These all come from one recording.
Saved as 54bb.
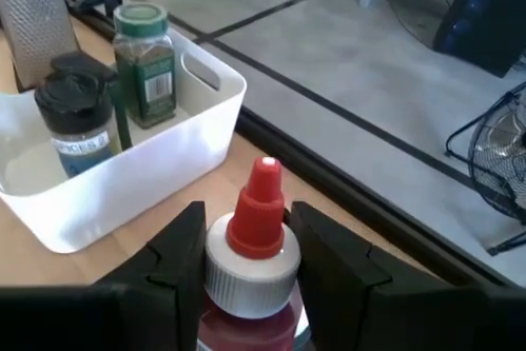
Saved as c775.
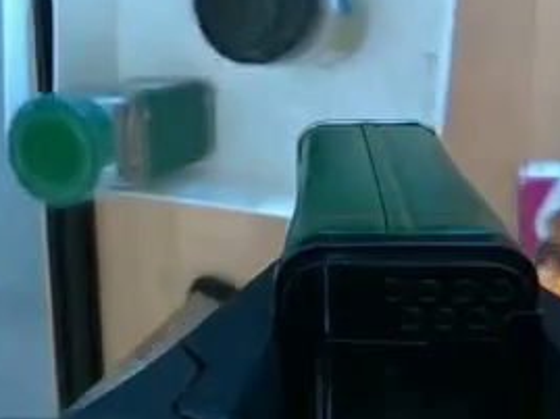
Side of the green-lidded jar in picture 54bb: left.
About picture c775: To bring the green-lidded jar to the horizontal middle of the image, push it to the right.
